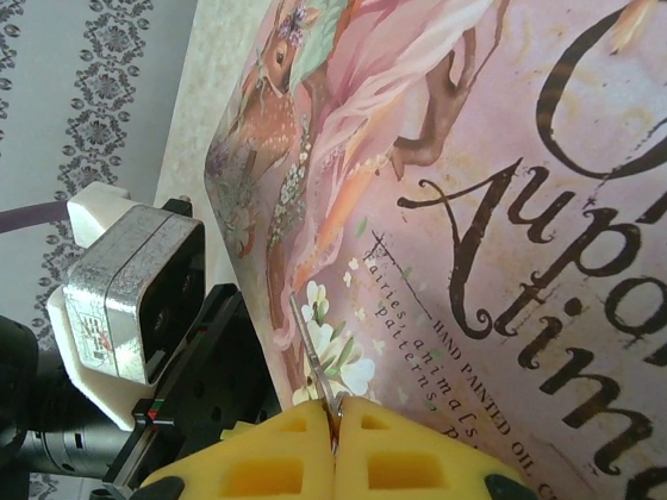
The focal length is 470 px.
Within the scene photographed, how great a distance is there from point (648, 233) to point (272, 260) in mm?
106

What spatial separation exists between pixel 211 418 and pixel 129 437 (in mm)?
28

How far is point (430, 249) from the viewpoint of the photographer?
92 millimetres

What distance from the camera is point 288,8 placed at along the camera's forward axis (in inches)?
6.00

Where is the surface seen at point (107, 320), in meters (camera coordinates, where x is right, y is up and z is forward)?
(-0.063, -0.020, 0.130)

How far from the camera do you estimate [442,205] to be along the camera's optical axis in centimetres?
9.1

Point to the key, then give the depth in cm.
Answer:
(315,363), 12.1 cm

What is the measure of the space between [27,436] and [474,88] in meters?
0.215

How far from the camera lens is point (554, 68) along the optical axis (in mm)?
74

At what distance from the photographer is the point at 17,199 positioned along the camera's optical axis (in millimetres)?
573

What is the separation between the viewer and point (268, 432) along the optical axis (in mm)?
77

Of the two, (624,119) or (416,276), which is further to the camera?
(416,276)

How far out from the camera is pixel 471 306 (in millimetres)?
84

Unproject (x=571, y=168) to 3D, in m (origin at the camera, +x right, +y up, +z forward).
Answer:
(0.036, 0.012, 0.071)

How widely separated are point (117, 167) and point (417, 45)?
0.613 m

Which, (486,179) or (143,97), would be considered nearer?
(486,179)

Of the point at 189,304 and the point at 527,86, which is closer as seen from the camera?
the point at 527,86

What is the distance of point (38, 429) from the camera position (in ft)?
0.625
